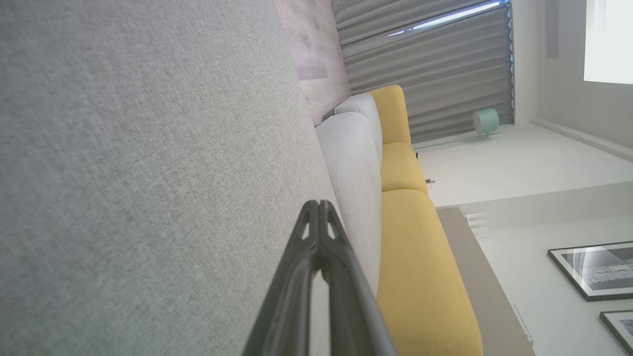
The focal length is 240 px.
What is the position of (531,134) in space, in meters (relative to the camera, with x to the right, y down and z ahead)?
(2.464, -0.622, 2.675)

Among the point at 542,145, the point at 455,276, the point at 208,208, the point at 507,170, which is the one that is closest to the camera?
the point at 208,208

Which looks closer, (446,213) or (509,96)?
(446,213)

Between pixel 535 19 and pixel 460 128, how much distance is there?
142.4 centimetres

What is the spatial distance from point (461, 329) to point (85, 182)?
97.6 centimetres

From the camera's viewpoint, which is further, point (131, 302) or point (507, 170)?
point (507, 170)

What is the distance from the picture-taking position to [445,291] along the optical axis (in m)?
0.876

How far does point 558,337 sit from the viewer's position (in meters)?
1.086

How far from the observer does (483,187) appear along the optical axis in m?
1.973

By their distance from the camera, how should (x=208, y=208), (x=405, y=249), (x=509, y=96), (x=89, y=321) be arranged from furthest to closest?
1. (x=509, y=96)
2. (x=405, y=249)
3. (x=208, y=208)
4. (x=89, y=321)

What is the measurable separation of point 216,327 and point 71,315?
0.249ft

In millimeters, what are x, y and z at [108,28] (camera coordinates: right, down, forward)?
(-103, -79, 113)

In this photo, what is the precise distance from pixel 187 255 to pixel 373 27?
3745 millimetres

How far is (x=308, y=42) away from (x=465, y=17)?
2.345 metres

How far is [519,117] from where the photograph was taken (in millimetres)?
3064

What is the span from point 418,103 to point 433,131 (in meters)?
0.473

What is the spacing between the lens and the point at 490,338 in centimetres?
95.0

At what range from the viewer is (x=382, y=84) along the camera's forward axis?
334.2 centimetres

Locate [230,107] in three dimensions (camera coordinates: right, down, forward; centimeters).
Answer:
(-6.8, -6.4, 18.7)

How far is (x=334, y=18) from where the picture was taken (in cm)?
312.8

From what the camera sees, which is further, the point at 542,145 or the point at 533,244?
the point at 542,145

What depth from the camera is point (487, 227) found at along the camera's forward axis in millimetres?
1853

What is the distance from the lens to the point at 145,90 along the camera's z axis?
0.126 metres
